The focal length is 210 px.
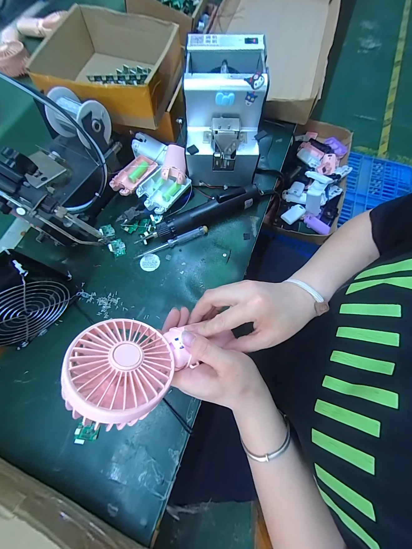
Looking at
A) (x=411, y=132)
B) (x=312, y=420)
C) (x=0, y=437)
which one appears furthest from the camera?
(x=411, y=132)

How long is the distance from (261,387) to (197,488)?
0.377 m

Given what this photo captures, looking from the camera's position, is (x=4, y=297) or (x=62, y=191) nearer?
(x=4, y=297)

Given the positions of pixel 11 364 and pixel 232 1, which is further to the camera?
pixel 232 1

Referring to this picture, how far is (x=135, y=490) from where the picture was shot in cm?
26.9

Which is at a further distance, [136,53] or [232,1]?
[232,1]

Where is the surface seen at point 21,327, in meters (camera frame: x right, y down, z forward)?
(-0.260, 0.075, 0.292)

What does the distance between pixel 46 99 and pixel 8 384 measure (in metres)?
0.403

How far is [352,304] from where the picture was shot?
21.8 cm

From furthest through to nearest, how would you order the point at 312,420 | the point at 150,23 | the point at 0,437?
the point at 150,23
the point at 0,437
the point at 312,420

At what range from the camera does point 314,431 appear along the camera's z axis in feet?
0.632

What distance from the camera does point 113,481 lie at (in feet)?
0.896

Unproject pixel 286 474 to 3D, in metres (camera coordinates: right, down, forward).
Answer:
(0.088, 0.219, 0.226)

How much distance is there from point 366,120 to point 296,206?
133.5 centimetres

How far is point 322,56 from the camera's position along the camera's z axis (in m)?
0.630

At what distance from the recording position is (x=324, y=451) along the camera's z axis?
0.180 meters

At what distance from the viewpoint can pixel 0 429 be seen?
0.945 ft

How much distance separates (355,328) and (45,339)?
43.2 centimetres

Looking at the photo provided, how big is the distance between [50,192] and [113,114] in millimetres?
174

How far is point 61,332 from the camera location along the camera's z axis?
13.45 inches

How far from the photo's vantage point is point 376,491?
14.4cm

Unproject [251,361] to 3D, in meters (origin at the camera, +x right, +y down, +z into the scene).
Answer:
(0.051, 0.097, 0.231)

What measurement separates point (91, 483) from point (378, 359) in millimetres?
374
